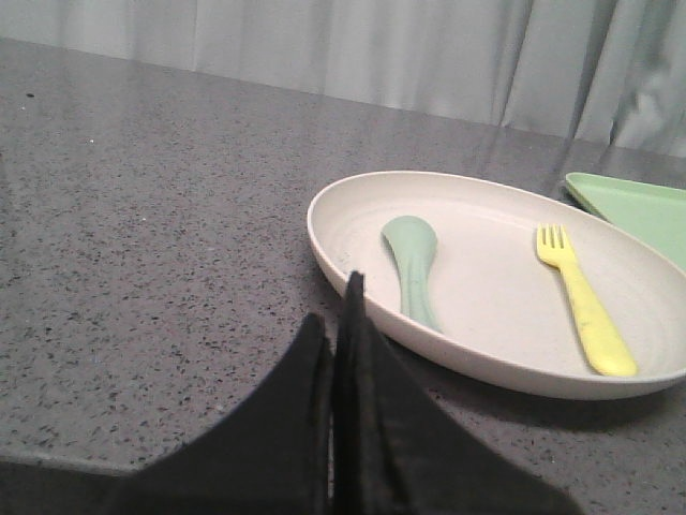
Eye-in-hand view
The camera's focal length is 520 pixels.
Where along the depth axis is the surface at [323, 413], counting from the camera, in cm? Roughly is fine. Approximately 9 cm.
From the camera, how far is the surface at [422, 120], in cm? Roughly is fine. Approximately 72 cm.
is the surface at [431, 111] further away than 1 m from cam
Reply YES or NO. NO.
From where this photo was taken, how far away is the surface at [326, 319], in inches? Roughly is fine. Approximately 10 in.
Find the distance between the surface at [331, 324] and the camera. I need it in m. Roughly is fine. Approximately 0.26 m.
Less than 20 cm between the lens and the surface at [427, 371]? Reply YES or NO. NO.
